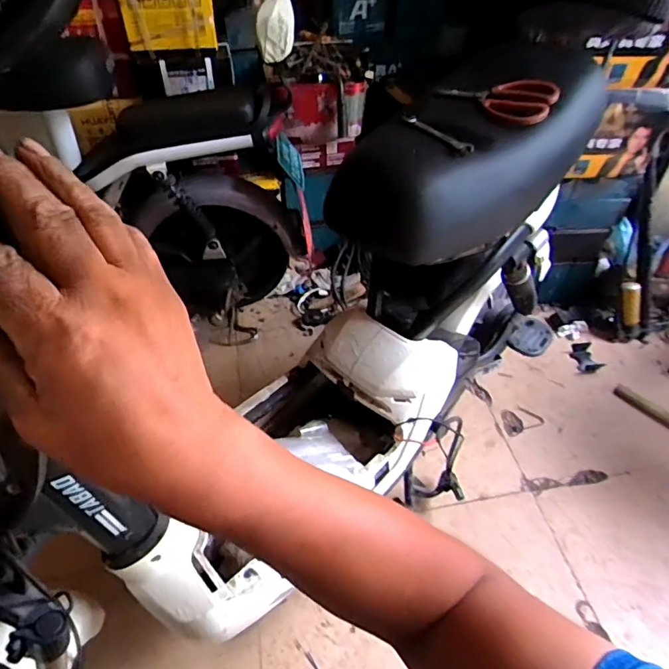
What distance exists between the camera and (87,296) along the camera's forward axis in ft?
0.709

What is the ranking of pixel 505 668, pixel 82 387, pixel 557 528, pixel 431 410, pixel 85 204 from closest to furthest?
1. pixel 82 387
2. pixel 85 204
3. pixel 505 668
4. pixel 431 410
5. pixel 557 528

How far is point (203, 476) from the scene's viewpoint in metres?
0.247

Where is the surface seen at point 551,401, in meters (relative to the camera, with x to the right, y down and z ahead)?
(0.571, 0.175, 1.304)

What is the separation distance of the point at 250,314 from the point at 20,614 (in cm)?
107.9

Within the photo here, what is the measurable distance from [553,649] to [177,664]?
0.746m

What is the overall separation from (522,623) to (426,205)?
444 millimetres

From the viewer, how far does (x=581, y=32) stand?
74.5 cm

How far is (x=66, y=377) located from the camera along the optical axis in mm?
205

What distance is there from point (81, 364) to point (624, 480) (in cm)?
126.1

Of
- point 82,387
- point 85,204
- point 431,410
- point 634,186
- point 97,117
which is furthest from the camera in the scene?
point 634,186

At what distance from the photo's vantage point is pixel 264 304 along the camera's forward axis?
4.927ft

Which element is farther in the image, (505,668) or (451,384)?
(451,384)

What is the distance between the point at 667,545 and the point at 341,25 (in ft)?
5.183

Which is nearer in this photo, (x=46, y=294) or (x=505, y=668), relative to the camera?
(x=46, y=294)

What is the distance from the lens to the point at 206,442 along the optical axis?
0.249 m

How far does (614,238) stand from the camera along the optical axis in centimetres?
153.2

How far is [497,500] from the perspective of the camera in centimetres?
108.6

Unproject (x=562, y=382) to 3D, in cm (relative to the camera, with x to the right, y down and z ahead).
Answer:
(61.9, 13.1, 134.8)

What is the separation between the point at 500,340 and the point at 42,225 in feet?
3.204

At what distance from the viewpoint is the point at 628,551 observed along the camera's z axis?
3.363 ft

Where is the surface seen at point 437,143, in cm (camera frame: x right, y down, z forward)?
(12.2, -22.6, 58.7)

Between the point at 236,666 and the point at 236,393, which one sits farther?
the point at 236,393
